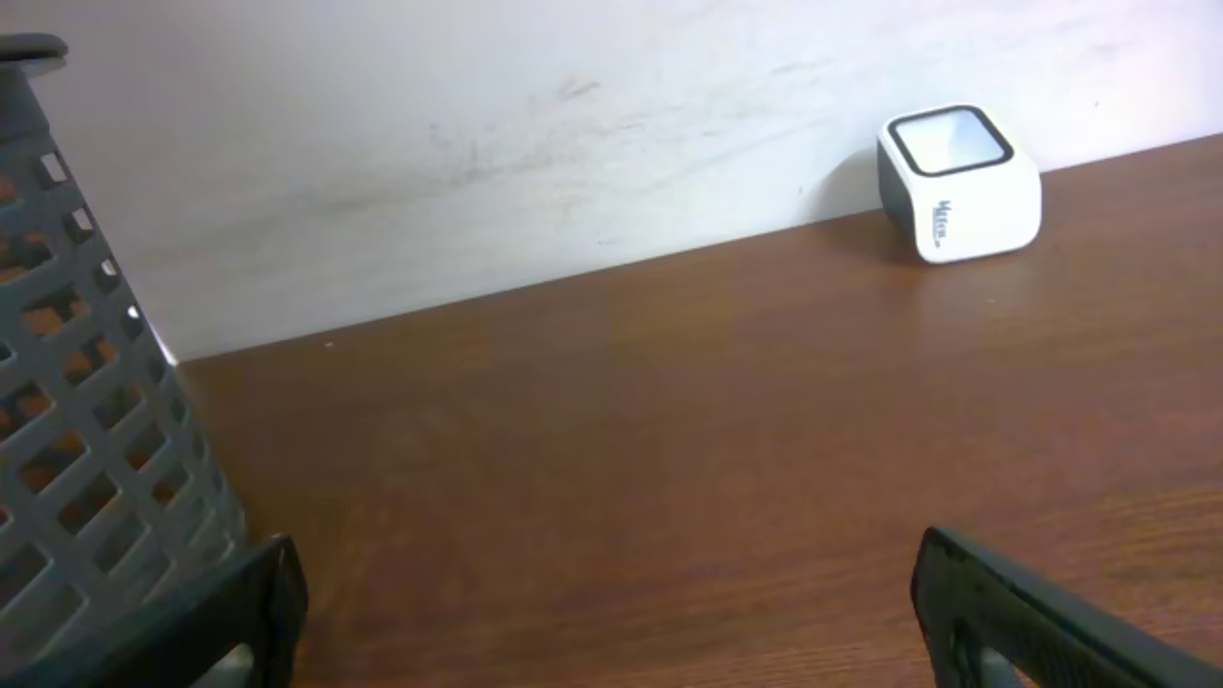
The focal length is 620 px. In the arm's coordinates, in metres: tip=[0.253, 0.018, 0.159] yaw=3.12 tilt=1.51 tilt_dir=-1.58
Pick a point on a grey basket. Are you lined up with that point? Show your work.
Grey basket: pixel (121, 509)
Spot straight below the gripper: below the image
Offset right in the image ≈ -0.228 m
Offset up in the image ≈ 0.125 m
Image right, in the arm's axes = (cos(yaw), sin(yaw)) = (cos(3.12), sin(3.12)) = (-1.000, 0.022)
Image up, in the arm's axes = (-sin(yaw), cos(yaw)) = (-0.022, -1.000)
Move = offset right × image right + offset up × image up = -0.228 × (-1.000, 0.022) + 0.125 × (-0.022, -1.000) = (0.225, -0.130) m
Target = tip + move = (0.253, 0.018) + (0.225, -0.130) = (0.478, -0.112) m
Distance to move = √(0.225² + (-0.130)²) = 0.260 m
Lined up (within 0.02 m)? 0.260 ≥ 0.02, so no
